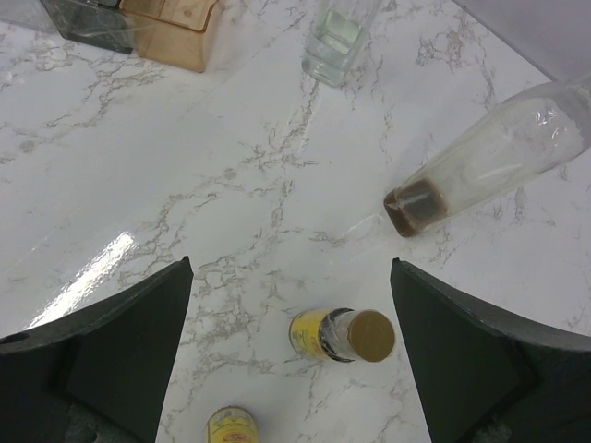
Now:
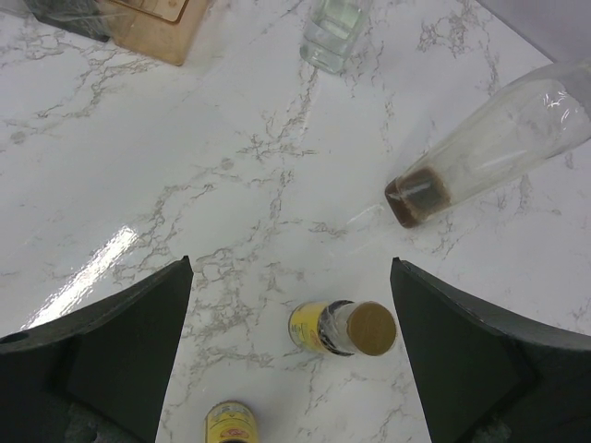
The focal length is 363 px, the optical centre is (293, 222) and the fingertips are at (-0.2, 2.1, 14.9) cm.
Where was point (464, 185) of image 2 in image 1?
[461, 197]
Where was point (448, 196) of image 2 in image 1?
[445, 206]
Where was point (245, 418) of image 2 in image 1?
[246, 423]
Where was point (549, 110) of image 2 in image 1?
[541, 127]
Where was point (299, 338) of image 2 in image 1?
[300, 344]
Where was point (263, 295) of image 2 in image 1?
[264, 302]
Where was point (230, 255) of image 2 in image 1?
[232, 262]
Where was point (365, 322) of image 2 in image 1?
[365, 329]
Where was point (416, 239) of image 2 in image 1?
[414, 248]
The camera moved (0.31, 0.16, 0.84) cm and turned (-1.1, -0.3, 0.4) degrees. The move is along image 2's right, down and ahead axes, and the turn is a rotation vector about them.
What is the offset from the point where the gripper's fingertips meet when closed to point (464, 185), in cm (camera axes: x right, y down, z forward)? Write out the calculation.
Same point in image 1: (461, 197)
Lens distortion: small
Without the rotation = (461, 197) rotated by (1.1, 0.3, -0.4) degrees = (463, 189)
Shift in y = 189 - 185 = 4 px, too small to triangulate
Depth: about 27.7 cm
Right of the camera: about 13.2 cm
Down from the camera: about -2.8 cm
Offset = (right, down, depth) - fingertips = (13.2, -2.8, 27.7) - (-0.2, 2.1, 14.9) = (13.4, -4.9, 12.8) cm
Would closing now pinch that exact spot? no
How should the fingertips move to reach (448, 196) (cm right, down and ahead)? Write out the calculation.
Same point in image 1: (445, 206)
Lens distortion: small
Without the rotation = (445, 206) rotated by (1.1, 0.3, -0.4) degrees = (447, 198)
Shift in y = 198 - 196 = 2 px, too small to triangulate
Depth: about 30.0 cm
Right of the camera = (x - centre x) * depth / focal length = (448 - 293) * 30.0 / 363 = 12.8 cm
Down from the camera = (y - centre y) * depth / focal length = (196 - 222) * 30.0 / 363 = -2.1 cm
Offset = (right, down, depth) - fingertips = (12.8, -2.1, 30.0) - (-0.2, 2.1, 14.9) = (13.0, -4.2, 15.1) cm
Would closing now pinch that exact spot? no
